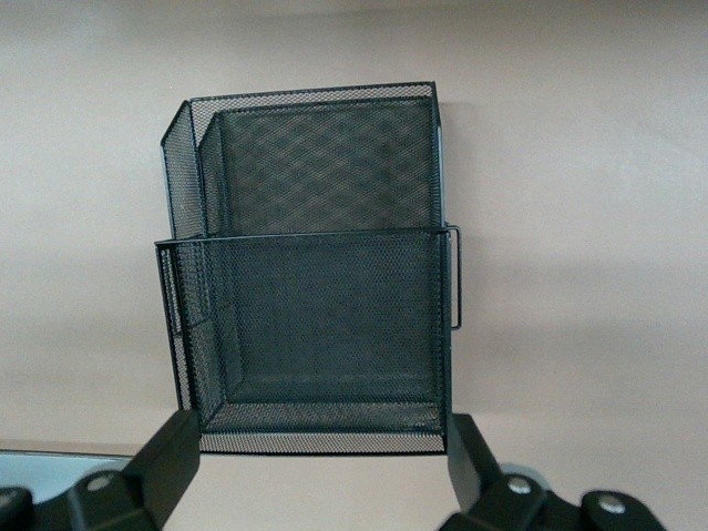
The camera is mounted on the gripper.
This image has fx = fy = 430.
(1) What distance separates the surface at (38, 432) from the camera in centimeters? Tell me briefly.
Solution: The surface at (38, 432) sits about 58.2cm away.
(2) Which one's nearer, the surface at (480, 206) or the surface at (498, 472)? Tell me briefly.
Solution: The surface at (498, 472) is closest.
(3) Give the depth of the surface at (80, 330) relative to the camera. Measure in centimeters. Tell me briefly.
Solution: Maybe 55.3cm.
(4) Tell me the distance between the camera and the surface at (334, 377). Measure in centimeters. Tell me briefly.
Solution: Its depth is about 51.9cm.
